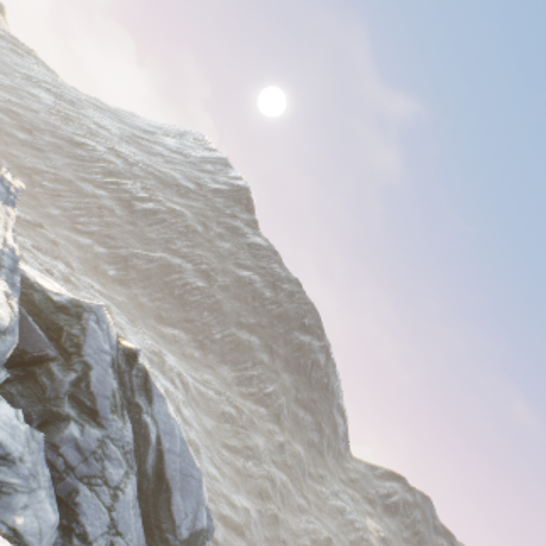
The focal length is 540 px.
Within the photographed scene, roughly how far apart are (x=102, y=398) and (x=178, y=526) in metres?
6.76

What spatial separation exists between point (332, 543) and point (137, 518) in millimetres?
63892

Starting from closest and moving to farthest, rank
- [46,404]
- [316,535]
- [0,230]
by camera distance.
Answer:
[0,230], [46,404], [316,535]

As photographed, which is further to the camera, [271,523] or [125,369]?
[271,523]

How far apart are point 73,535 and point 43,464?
3.20 metres

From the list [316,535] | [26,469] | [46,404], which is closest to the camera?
[26,469]

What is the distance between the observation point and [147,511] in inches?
918

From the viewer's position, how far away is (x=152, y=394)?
25553 millimetres

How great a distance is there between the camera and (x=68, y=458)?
765 inches

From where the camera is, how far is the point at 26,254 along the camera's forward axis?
195 feet

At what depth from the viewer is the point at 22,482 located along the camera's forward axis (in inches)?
625

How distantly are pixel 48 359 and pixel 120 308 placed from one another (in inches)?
2322

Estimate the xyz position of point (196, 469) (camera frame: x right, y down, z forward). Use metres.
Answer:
(-3.70, 9.74, 26.87)

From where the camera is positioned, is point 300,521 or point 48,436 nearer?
point 48,436

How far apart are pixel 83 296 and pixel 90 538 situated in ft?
163

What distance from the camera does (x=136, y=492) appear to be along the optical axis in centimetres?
2195

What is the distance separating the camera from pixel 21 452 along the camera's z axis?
16388 millimetres

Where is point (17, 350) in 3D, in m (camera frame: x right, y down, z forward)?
(-9.81, 3.05, 21.58)

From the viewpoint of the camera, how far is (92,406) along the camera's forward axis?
21.8 m

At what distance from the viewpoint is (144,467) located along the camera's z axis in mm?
23698

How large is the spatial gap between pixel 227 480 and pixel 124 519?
44.3m

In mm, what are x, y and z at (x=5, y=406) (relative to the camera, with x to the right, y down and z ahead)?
(-8141, 4129, 17095)

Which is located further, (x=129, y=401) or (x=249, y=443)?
(x=249, y=443)
